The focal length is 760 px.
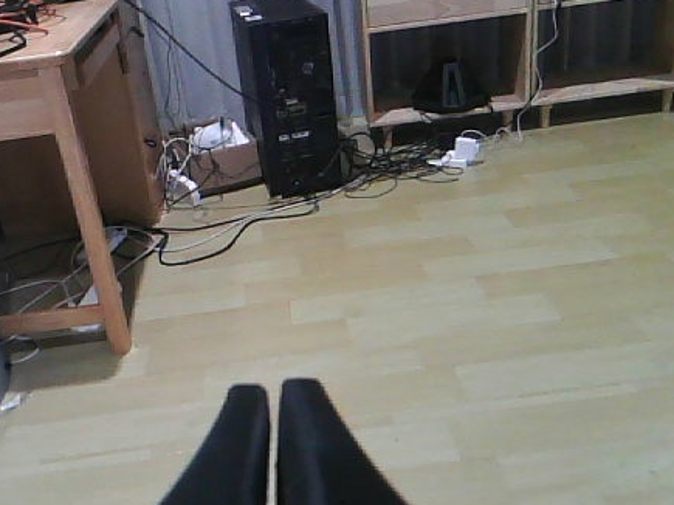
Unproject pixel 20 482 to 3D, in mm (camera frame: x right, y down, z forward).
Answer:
(-606, 442, 1441)

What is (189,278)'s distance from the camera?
6.988 ft

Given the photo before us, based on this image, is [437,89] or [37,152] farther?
[437,89]

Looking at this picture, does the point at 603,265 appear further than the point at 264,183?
No

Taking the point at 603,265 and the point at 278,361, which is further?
the point at 603,265

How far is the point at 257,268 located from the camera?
84.49 inches

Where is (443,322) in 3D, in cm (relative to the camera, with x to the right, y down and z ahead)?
(24.9, 16.6, 182.9)

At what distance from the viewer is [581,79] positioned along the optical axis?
121.16 inches

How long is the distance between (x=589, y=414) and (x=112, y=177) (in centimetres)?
158.7

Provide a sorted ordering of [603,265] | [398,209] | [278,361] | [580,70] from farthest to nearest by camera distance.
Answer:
[580,70]
[398,209]
[603,265]
[278,361]

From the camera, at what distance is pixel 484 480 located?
1.37 metres

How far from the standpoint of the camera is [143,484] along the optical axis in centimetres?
141.6

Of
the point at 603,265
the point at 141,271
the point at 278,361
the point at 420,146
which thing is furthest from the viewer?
the point at 420,146

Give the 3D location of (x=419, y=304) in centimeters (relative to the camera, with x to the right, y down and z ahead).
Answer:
(20.0, 12.8, 191.1)

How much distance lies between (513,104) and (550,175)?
45.9 centimetres

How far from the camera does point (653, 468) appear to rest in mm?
1370

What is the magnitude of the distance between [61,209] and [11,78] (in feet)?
3.16

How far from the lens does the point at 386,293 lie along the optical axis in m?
1.97

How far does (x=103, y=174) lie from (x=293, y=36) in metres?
0.74

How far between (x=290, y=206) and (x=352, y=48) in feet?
3.00

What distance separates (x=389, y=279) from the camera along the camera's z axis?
2.03 meters

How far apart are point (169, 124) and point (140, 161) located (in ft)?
2.08

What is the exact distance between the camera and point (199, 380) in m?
1.69
